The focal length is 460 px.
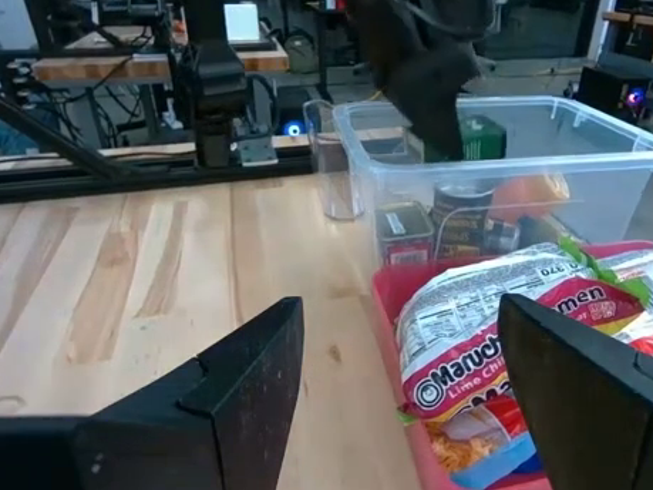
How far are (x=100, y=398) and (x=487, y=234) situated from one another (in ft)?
1.022

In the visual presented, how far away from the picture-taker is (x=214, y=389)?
2.58 inches

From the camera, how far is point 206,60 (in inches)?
22.80

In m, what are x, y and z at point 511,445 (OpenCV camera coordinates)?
(0.103, 0.111, 0.247)

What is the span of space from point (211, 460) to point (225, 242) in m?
0.484

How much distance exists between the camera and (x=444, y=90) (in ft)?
1.060

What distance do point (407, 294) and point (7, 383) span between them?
306 millimetres

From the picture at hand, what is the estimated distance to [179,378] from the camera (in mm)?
69

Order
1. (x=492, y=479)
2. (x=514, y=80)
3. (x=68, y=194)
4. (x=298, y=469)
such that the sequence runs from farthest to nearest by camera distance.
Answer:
(x=514, y=80), (x=68, y=194), (x=298, y=469), (x=492, y=479)

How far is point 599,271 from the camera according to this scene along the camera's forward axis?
243mm

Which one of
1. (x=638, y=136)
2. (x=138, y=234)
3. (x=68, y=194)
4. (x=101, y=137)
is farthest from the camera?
(x=101, y=137)

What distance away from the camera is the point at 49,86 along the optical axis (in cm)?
163.9

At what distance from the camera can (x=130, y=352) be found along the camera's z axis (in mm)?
387

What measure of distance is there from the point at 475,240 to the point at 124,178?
1.642ft

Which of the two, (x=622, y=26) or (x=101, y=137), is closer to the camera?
(x=101, y=137)

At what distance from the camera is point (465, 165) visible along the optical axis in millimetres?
315

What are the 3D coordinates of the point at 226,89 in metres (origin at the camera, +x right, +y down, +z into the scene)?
(-0.124, -0.197, 0.599)

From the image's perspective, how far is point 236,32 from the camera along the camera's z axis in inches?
57.28

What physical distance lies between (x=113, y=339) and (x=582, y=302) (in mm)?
358

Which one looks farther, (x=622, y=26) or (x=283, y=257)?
(x=622, y=26)

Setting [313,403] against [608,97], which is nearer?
[313,403]

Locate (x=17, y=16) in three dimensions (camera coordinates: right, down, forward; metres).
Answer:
(-1.105, -0.822, 1.767)
